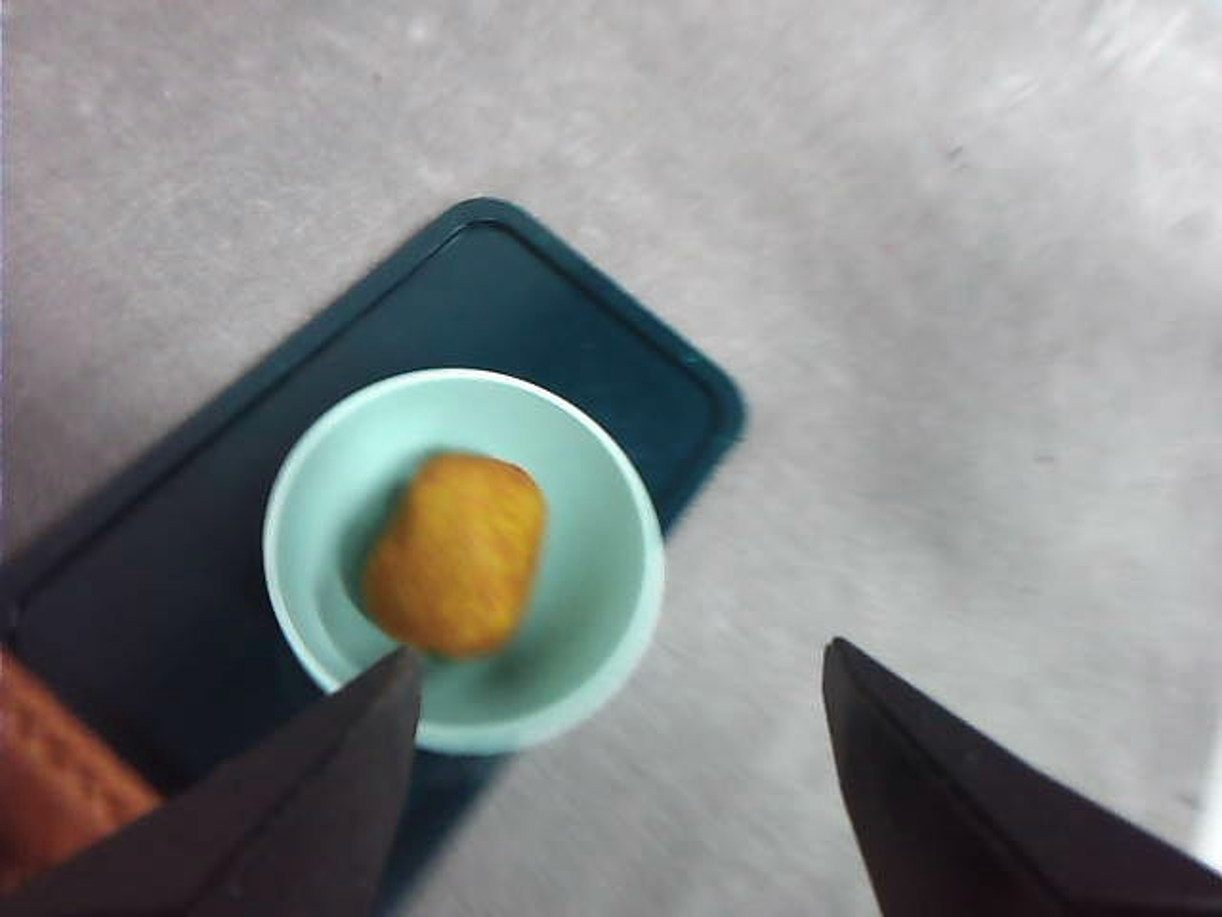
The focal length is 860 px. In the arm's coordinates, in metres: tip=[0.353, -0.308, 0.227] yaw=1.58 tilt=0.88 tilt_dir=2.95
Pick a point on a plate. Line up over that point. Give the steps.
Plate: at (543, 289)
Where the gripper would land: (497, 824)
Offset right in the image ≈ 0.005 m
Offset up in the image ≈ 0.220 m
Image right, in the arm's axes = (cos(yaw), sin(yaw)) = (cos(1.58), sin(1.58)) = (-0.009, 1.000)
Image up, in the arm's axes = (-sin(yaw), cos(yaw)) = (-1.000, -0.009)
Move = offset right × image right + offset up × image up = 0.005 × (-0.009, 1.000) + 0.220 × (-1.000, -0.009) = (-0.220, 0.003) m
Target = tip + move = (0.353, -0.308) + (-0.220, 0.003) = (0.133, -0.305) m
Length of the move = √((-0.220)² + 0.003²) = 0.220 m
Lined up already (within 0.02 m)? 0.220 ≥ 0.02, so no
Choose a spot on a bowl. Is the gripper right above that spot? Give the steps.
Bowl: at (590, 478)
Where the gripper would land: (497, 824)
Offset right in the image ≈ 0.022 m
Offset up in the image ≈ 0.109 m
Image right, in the arm's axes = (cos(yaw), sin(yaw)) = (cos(1.58), sin(1.58)) = (-0.009, 1.000)
Image up, in the arm's axes = (-sin(yaw), cos(yaw)) = (-1.000, -0.009)
Move = offset right × image right + offset up × image up = 0.022 × (-0.009, 1.000) + 0.109 × (-1.000, -0.009) = (-0.109, 0.021) m
Target = tip + move = (0.353, -0.308) + (-0.109, 0.021) = (0.244, -0.287) m
Length of the move = √((-0.109)² + 0.021²) = 0.111 m
Lined up (within 0.02 m)? 0.111 ≥ 0.02, so no
